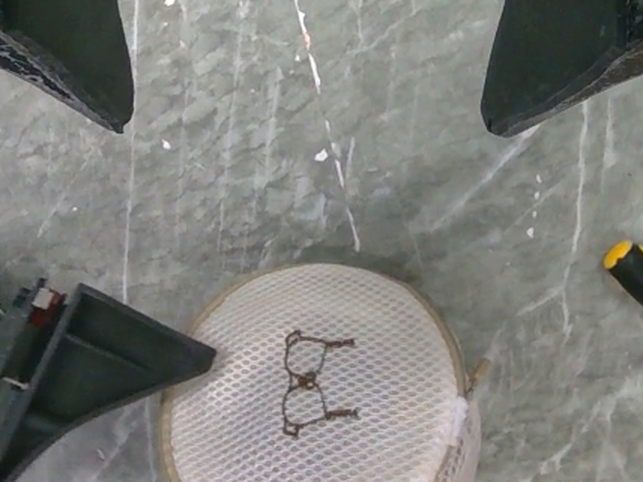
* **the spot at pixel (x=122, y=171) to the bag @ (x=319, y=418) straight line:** 232 millimeters
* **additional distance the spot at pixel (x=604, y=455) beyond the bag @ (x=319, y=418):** 56 millimeters
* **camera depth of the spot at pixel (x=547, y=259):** 365 millimeters
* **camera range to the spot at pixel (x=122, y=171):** 451 millimeters
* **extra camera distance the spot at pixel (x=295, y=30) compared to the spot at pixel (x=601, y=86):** 270 millimeters
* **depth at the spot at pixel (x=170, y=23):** 409 millimeters
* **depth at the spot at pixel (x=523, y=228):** 366 millimeters
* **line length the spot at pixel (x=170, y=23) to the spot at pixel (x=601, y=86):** 351 millimeters
